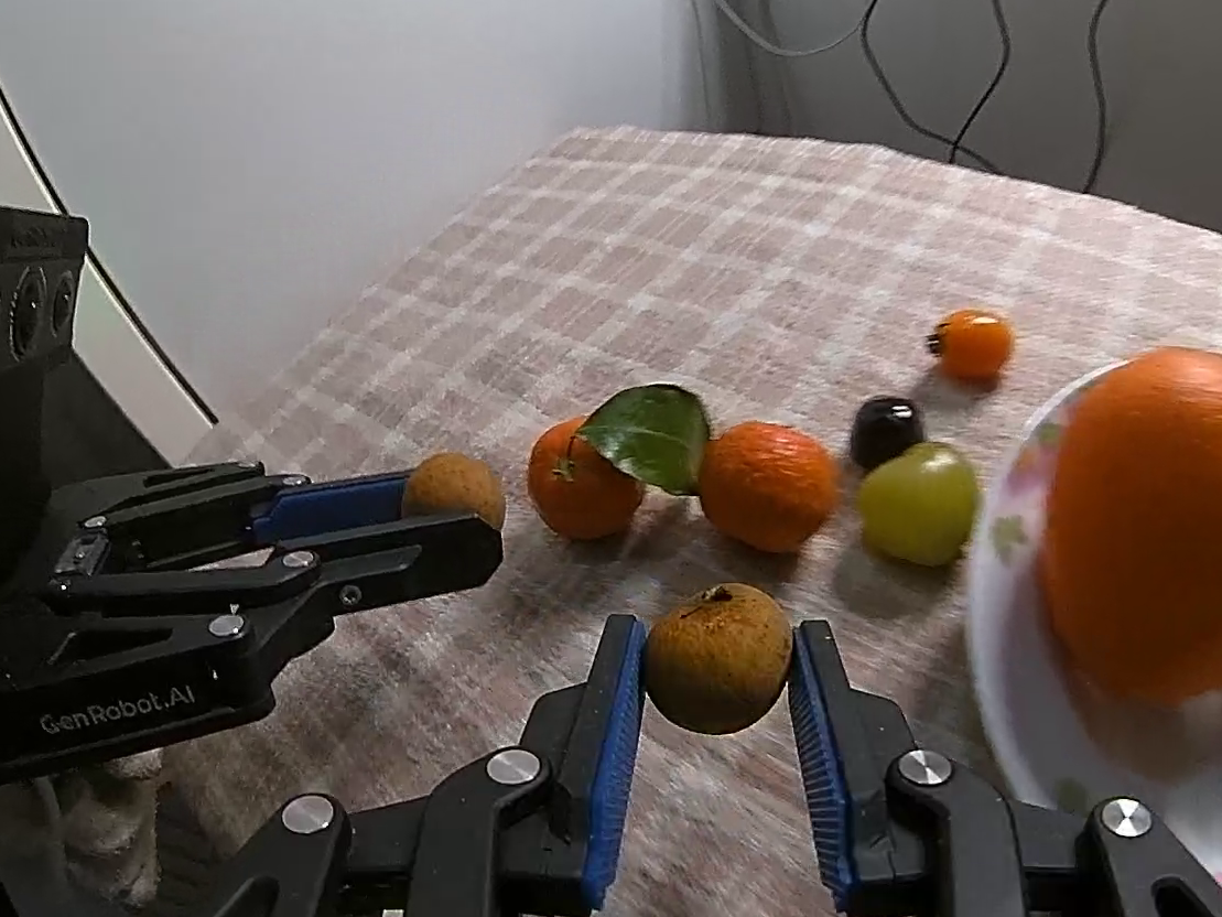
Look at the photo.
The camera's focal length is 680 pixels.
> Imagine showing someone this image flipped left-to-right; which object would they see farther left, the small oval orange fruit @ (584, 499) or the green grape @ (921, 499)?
The green grape.
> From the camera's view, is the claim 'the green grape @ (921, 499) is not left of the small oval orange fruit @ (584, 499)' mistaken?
No.
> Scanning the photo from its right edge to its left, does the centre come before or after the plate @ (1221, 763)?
After.
